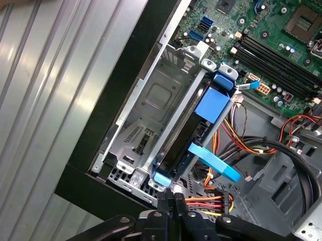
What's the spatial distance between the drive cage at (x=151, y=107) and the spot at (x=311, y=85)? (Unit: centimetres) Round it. From the drive cage at (x=151, y=107) to the spot at (x=311, y=85) it is 24 cm.
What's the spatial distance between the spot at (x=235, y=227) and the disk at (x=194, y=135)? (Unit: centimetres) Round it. From the spot at (x=235, y=227) to the disk at (x=194, y=135) it is 10 cm.
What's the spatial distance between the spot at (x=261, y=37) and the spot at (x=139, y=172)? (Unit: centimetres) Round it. From the spot at (x=261, y=37) to the spot at (x=139, y=172) it is 26 cm.
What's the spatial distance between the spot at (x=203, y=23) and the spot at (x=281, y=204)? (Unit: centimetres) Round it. From the spot at (x=203, y=23) to the spot at (x=281, y=204) it is 31 cm.
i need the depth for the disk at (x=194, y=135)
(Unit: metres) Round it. The camera is separated from the disk at (x=194, y=135) by 0.18 m.
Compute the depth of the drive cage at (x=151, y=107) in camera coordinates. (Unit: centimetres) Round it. The depth of the drive cage at (x=151, y=107) is 33 cm.
